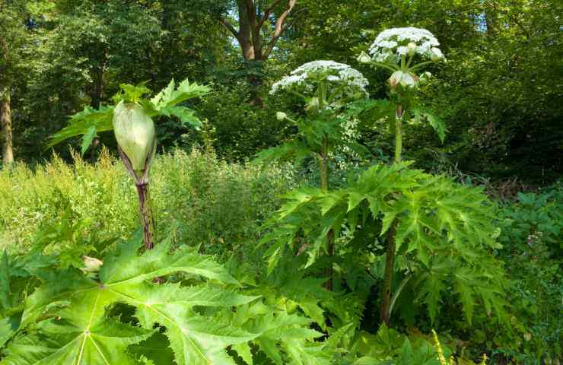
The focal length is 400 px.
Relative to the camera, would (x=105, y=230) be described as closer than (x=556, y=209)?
No

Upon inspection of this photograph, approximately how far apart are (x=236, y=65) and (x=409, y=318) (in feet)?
45.7

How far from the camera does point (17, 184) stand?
7.73 metres

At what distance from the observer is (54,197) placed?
19.0 feet

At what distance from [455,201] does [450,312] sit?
1.35 meters

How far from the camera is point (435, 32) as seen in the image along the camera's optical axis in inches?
436

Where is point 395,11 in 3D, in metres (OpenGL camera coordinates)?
(3.23, 4.85, -11.48)

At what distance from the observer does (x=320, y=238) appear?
1.66m

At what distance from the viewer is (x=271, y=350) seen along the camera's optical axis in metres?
1.16

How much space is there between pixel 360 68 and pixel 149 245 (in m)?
11.7

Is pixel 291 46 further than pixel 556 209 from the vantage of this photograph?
Yes

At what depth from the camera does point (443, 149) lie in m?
7.03

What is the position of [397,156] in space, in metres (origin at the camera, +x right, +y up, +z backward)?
(0.64, 0.14, -2.22)

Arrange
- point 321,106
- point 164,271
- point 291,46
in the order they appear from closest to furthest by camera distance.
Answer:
point 164,271
point 321,106
point 291,46

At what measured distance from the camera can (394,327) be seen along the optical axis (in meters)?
2.45

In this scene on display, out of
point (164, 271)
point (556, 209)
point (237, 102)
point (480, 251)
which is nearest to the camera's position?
point (164, 271)

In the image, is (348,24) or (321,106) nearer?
(321,106)

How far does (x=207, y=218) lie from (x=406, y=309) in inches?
109

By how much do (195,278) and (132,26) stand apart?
1335cm

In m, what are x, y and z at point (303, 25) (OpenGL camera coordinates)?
(0.96, 6.95, -17.89)

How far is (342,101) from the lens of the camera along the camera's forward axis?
100 inches

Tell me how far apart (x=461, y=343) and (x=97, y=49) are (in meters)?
15.4

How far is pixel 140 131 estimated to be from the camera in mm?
1021
